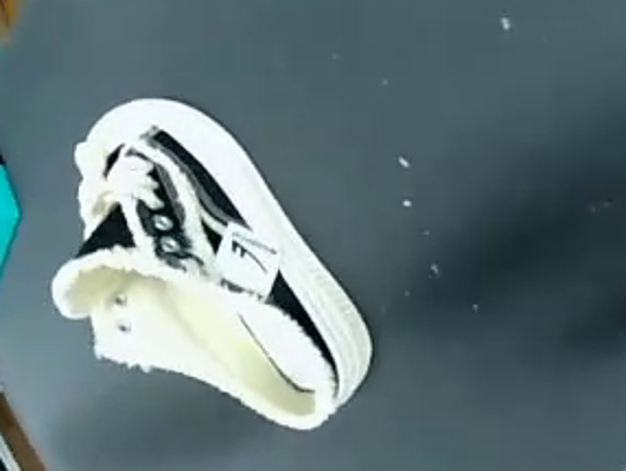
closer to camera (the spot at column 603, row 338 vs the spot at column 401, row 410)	The spot at column 603, row 338.
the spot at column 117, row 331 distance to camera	254 mm.
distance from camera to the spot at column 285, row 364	273 mm.
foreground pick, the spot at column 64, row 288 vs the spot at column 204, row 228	The spot at column 64, row 288.
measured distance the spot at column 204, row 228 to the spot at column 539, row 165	180 mm.
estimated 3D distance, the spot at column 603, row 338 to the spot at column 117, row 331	275 mm.
